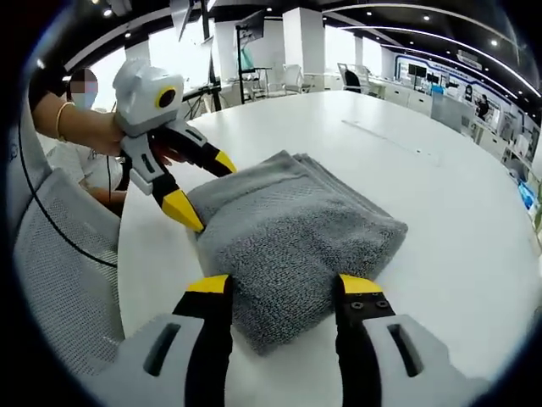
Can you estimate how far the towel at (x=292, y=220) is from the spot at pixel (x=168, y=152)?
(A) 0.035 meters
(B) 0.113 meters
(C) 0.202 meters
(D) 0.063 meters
(C) 0.202 meters
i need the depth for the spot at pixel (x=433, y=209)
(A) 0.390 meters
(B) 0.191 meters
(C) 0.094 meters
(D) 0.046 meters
(B) 0.191 meters
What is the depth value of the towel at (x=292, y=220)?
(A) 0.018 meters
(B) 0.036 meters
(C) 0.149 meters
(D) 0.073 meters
(C) 0.149 meters
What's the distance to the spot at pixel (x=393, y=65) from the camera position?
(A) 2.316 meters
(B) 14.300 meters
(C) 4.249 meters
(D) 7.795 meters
(C) 4.249 meters
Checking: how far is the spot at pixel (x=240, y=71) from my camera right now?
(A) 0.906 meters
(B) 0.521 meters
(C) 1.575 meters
(C) 1.575 meters
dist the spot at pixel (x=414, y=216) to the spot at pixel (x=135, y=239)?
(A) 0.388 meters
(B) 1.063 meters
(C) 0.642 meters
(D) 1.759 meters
(A) 0.388 meters
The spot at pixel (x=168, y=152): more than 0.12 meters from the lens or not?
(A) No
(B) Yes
(B) Yes
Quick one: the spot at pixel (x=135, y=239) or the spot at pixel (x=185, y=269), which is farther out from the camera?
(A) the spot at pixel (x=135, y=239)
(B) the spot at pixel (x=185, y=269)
(A) the spot at pixel (x=135, y=239)
